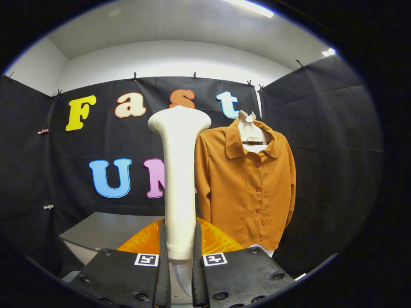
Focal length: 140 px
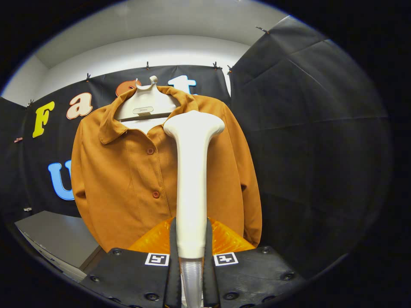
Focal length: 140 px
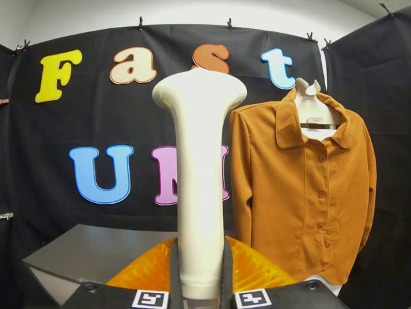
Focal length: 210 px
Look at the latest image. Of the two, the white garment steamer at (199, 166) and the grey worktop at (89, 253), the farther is the grey worktop.
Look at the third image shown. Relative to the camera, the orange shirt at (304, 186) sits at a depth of 0.46 m.
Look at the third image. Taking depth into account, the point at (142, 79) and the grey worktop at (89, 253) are 0.88 m apart.
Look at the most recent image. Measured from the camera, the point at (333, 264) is 0.44 m away.
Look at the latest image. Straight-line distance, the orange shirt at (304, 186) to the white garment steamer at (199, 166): 0.42 m.
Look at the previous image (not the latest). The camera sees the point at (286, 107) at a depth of 0.57 m.
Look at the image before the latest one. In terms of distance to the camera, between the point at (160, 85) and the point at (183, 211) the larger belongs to the point at (160, 85).
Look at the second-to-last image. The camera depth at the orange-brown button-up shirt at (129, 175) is 0.27 m.
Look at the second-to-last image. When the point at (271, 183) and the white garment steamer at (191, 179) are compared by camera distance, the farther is the point at (271, 183).
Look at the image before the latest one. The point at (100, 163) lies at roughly 0.25 m from the camera.
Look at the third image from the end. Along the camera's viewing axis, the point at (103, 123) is 0.78 m out.
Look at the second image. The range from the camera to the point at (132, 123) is 0.29 m.
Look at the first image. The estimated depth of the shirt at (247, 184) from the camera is 0.48 m.
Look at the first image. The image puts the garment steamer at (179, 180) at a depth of 0.13 m.
